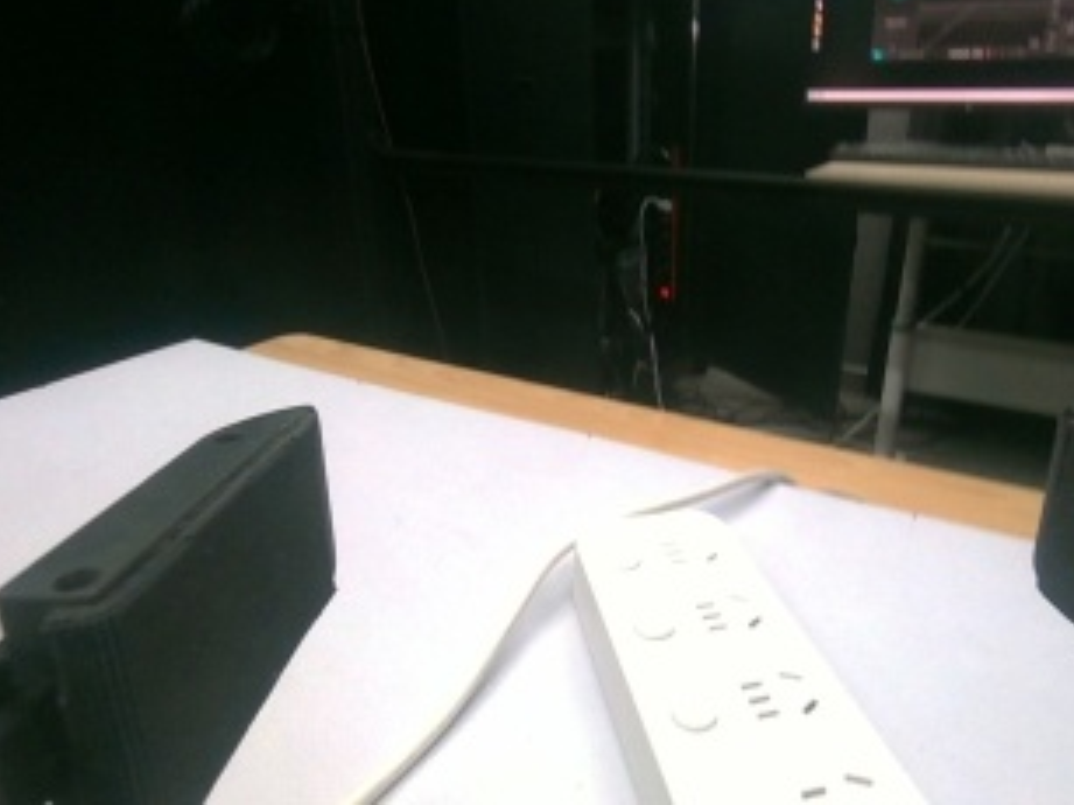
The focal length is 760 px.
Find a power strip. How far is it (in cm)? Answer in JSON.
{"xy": [743, 726], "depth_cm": 23.6}
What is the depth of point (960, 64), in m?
1.439
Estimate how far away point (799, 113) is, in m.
1.949
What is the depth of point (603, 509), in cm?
41.6
